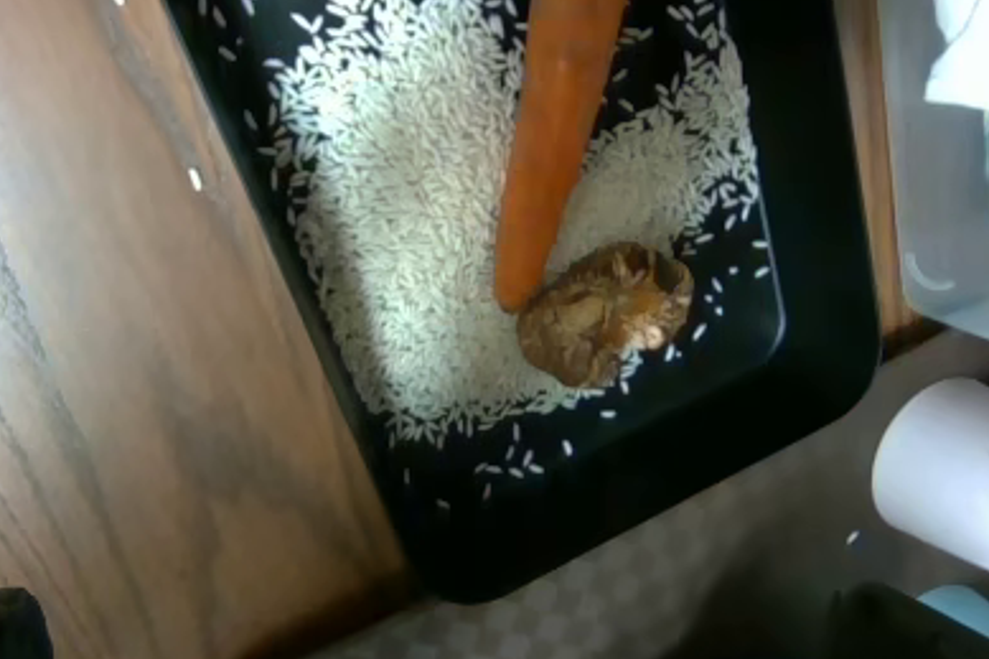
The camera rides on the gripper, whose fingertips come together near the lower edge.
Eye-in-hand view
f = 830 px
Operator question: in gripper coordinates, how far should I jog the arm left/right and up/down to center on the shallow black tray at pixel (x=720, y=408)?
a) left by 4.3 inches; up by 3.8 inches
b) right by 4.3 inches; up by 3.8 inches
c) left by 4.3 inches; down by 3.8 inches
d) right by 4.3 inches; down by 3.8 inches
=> d
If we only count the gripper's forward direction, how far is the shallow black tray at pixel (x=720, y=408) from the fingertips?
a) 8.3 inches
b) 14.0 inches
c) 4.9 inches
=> a
